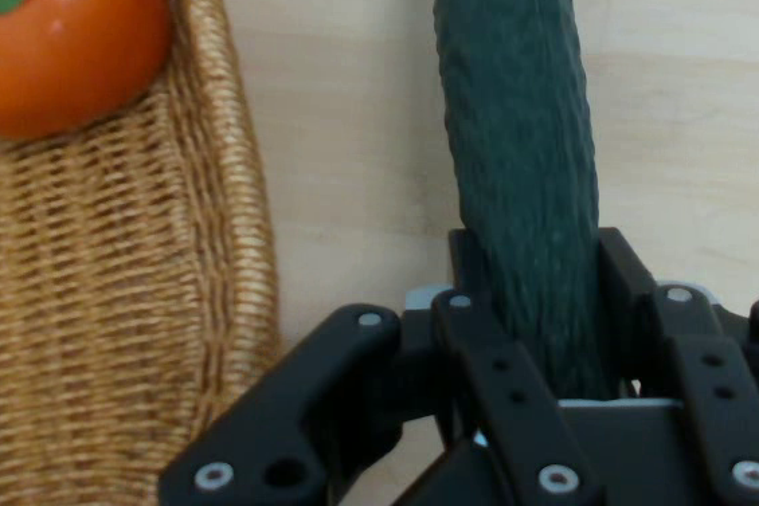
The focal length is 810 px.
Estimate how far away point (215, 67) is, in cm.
21.7
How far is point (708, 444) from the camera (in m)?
0.099
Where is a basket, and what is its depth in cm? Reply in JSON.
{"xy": [139, 306], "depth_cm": 27.4}
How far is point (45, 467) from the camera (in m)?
0.263
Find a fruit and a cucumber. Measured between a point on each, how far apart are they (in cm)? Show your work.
Fruit: at (63, 3), depth ≈ 24.3 cm
Cucumber: at (520, 130), depth ≈ 18.0 cm
Gap in the image plane ≈ 13.4 cm
Depth gap = 24.3 − 18.0 = 6.3 cm
Distance = √(gap in the image plane² + depth gap²) = √(13.4² + 6.3²) = 14.8 cm
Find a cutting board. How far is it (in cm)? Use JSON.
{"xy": [701, 63], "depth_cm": 27.5}
